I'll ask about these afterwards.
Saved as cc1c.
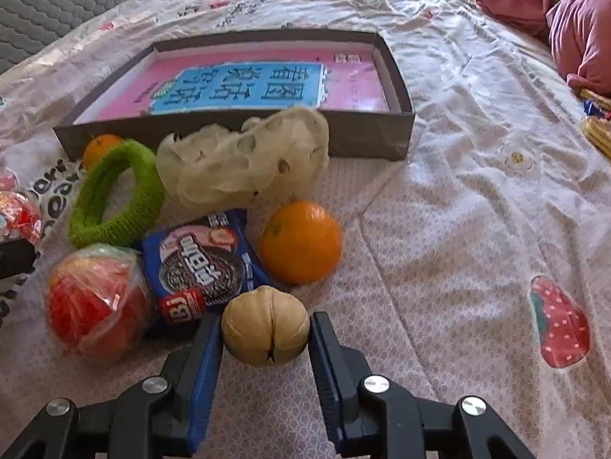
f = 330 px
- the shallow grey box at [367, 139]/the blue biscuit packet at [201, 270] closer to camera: the blue biscuit packet
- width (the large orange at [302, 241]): 1.5 in
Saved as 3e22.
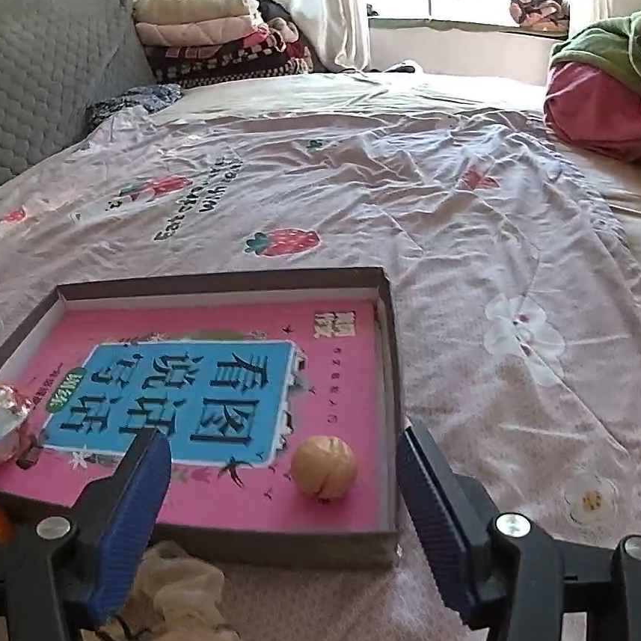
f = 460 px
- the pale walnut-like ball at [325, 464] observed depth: 8.2 in
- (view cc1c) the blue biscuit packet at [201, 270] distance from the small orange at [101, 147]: 5.7 in
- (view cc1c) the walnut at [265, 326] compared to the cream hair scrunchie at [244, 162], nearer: the walnut
